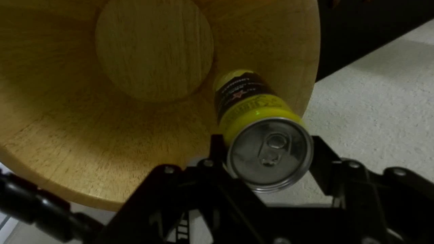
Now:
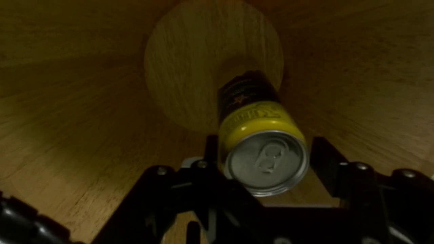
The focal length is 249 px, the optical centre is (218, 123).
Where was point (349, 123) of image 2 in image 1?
hidden
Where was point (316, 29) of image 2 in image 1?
[233, 21]
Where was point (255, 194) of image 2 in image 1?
moved
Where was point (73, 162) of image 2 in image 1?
[21, 97]
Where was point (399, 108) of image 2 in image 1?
[279, 79]
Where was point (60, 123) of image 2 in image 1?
[13, 62]
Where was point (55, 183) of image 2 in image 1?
[3, 109]
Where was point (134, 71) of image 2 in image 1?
[86, 37]
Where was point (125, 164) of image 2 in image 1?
[69, 112]
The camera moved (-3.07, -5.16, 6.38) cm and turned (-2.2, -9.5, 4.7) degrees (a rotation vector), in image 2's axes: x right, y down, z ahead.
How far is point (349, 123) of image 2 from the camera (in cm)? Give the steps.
In image 1: hidden, so can't triangulate
Depth ≈ 21.9 cm
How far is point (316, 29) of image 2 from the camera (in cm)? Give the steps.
In image 1: (233, 21)
Lens distortion: small
Corrected for the turn = (233, 21) rotated by (2.2, 9.5, -4.7) degrees = (267, 5)
Parallax in x = 267 − 316 = -49 px
Pixels from centre = 267 − 218 = 49 px
Depth = (focal length × move right − pixels from centre × move ahead) / parallax = (249 × (-3.07) − 49 × 6.38) / (-49) = (-764.43 − 312.62) / (-49) = -1077.05 / (-49) = 22.0 cm
